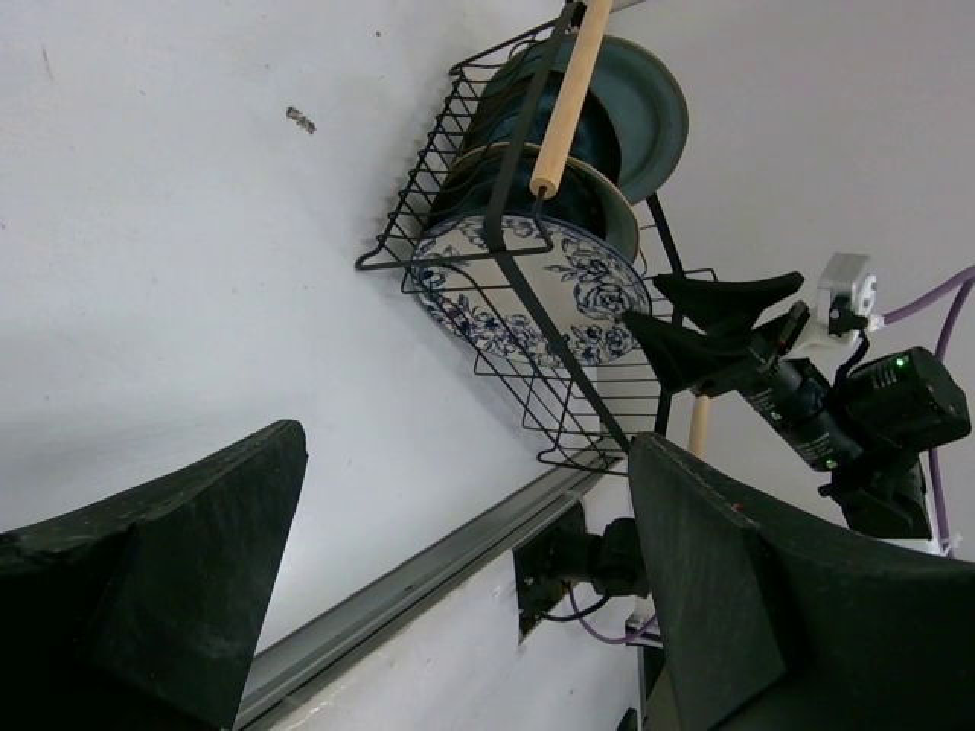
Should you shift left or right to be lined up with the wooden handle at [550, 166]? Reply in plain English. I'm going with right.
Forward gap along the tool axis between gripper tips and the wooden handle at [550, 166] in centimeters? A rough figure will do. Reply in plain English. Roughly 27 cm.
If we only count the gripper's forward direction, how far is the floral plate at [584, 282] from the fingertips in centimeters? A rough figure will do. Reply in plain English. Looks like 28 cm.
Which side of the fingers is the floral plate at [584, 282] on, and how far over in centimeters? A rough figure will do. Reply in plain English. From here, 8 cm to the right.
